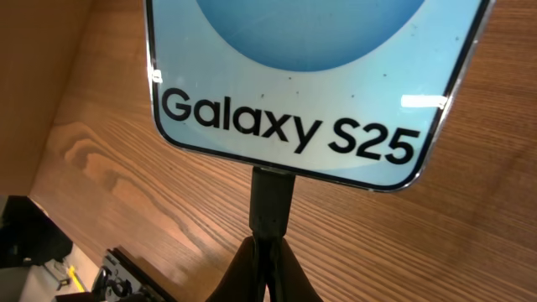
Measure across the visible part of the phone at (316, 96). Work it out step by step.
Actual span: about 6.8 cm
Edge pixels: (151, 96), (454, 96)
Apparent span = 454 - 151 = 303 px
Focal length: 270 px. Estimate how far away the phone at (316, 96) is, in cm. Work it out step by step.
Distance from the camera = focal length * actual span / apparent span = 270 * 6.8 / 303 = 6.1 cm
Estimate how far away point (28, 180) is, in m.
0.701
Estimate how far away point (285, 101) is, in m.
0.061
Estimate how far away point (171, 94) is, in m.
0.068
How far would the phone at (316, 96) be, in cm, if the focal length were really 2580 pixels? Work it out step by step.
Distance from the camera = focal length * actual span / apparent span = 2580 * 6.8 / 303 = 57.9 cm
